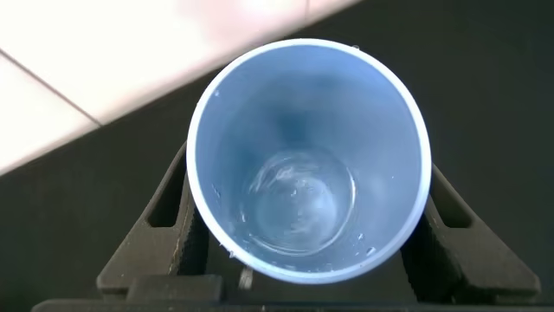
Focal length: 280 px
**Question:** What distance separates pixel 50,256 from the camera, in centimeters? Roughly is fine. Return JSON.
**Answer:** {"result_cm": 35}

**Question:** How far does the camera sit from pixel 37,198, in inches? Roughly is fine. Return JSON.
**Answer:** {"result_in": 15}

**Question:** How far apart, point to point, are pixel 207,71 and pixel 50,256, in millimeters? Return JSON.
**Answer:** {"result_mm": 327}

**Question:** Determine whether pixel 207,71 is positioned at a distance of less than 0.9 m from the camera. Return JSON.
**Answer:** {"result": true}

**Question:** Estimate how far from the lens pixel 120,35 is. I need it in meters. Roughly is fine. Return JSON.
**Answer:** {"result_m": 0.34}

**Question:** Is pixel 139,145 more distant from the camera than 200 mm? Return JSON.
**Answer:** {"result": true}

